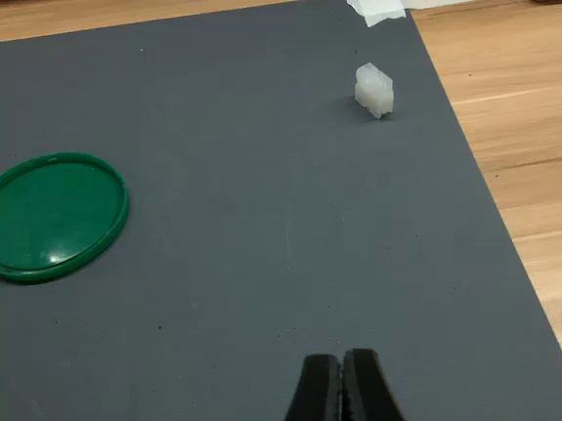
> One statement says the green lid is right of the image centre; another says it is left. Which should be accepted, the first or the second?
the second
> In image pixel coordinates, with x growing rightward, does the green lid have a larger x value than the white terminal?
no
